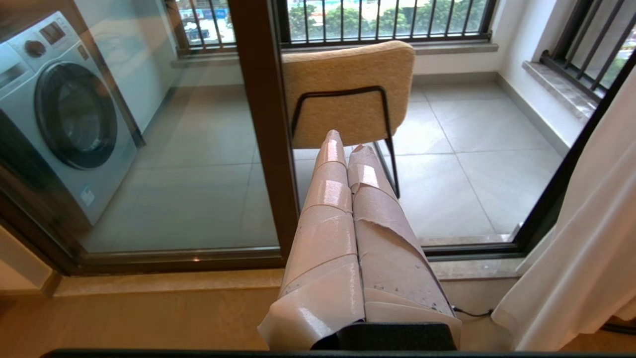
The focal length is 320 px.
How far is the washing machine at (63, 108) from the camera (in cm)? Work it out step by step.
True size: about 48.5 cm
Endpoints: (14, 36), (117, 188)
Apparent size = sqrt((117 - 14)^2 + (188 - 36)^2) = 184 px
Depth = focal length * true size / apparent size = 320 * 48.5 / 184 = 84.3 cm
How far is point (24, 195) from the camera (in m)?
1.050
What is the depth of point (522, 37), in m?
2.108
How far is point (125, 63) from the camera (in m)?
0.757
